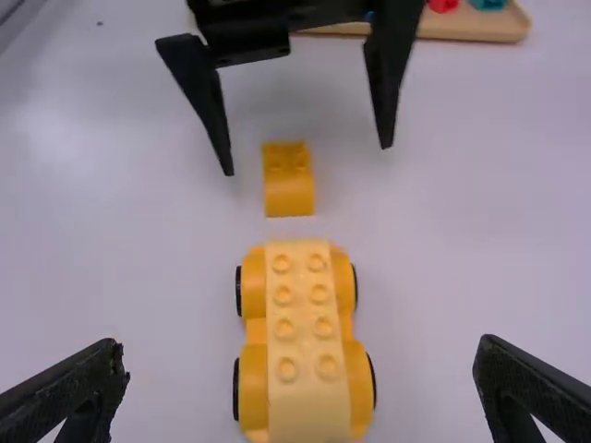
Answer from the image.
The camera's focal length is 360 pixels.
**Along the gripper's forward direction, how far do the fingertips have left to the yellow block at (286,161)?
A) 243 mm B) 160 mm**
B

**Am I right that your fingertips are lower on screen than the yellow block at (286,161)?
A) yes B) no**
A

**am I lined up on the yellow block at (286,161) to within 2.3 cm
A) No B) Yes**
B

